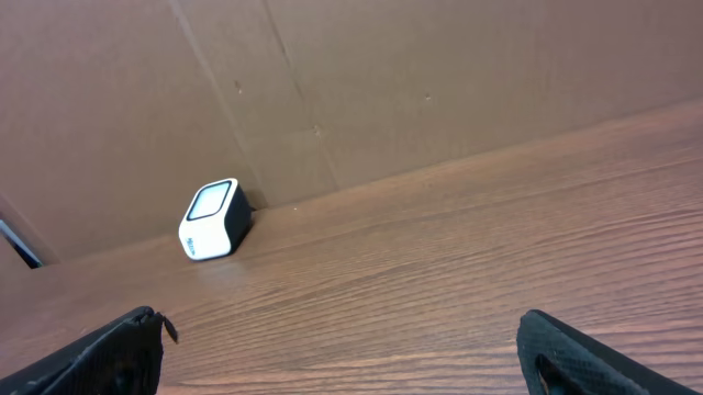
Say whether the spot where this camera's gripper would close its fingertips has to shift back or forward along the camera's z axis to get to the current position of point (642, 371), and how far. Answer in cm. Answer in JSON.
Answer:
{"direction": "back", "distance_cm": 3.2}

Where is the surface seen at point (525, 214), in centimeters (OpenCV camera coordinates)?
(20.7, 2.2, 41.6)

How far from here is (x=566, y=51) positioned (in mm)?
509

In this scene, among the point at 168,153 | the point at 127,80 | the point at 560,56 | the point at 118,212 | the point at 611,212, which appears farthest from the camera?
the point at 118,212

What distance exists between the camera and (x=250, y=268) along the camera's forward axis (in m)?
0.520

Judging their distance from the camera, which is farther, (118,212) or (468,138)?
(118,212)

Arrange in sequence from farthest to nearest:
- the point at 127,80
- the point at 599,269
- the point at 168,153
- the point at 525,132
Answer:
1. the point at 168,153
2. the point at 127,80
3. the point at 525,132
4. the point at 599,269

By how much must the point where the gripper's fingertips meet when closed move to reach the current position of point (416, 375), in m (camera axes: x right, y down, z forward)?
(0.055, 0.108, 0.187)

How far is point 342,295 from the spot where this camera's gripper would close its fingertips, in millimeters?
312

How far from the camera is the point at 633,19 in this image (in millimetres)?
481

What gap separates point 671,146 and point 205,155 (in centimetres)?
71.0

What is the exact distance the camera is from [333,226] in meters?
0.549

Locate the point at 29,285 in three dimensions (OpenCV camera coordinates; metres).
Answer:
(-0.699, 0.197, 0.772)

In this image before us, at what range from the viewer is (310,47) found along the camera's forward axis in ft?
1.827

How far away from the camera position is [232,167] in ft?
2.225

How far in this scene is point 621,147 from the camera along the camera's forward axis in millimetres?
472

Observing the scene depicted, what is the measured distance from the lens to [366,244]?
47.4 cm

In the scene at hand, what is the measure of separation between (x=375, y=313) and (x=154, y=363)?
11.23 inches

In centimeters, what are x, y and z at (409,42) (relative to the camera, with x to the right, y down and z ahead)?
(9.1, -23.1, 53.3)

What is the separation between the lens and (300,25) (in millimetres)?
543

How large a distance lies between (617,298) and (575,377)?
0.272 meters

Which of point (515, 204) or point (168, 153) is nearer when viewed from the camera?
point (515, 204)

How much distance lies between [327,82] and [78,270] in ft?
2.181

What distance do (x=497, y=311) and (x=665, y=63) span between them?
470 millimetres

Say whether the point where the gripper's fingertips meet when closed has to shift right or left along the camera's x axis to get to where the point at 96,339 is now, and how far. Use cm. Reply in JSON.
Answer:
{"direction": "left", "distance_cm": 5.2}

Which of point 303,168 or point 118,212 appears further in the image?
point 118,212

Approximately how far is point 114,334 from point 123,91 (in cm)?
69.9
